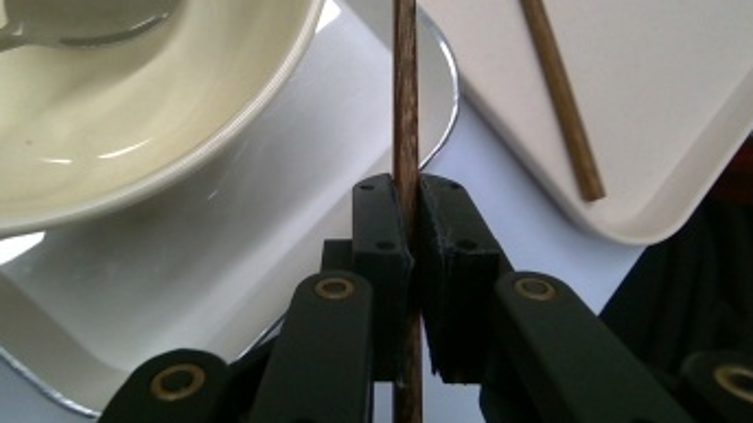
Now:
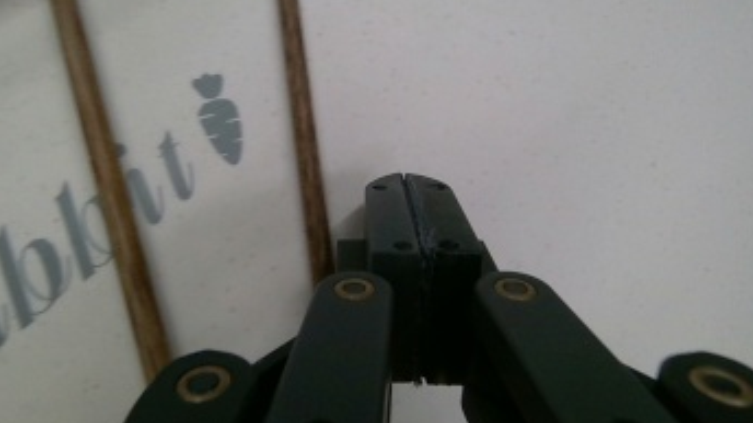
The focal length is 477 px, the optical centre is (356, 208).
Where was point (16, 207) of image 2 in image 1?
out of view
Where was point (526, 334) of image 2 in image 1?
on the gripper
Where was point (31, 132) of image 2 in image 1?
out of view
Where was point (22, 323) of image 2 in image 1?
out of view
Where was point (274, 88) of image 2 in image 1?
out of view
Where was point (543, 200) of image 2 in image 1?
out of view
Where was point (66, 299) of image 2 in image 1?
out of view
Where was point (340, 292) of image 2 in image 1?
on the gripper
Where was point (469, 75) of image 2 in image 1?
out of view
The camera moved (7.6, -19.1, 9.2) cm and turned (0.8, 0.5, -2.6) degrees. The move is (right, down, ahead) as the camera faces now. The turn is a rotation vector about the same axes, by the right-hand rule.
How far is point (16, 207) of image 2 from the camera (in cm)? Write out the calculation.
In image 1: out of view, so can't triangulate
Depth by eye ≈ 9.0 cm
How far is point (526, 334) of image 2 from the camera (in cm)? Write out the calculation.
In image 1: it moves with the camera, so can't triangulate
Depth by eye ≈ 6.2 cm
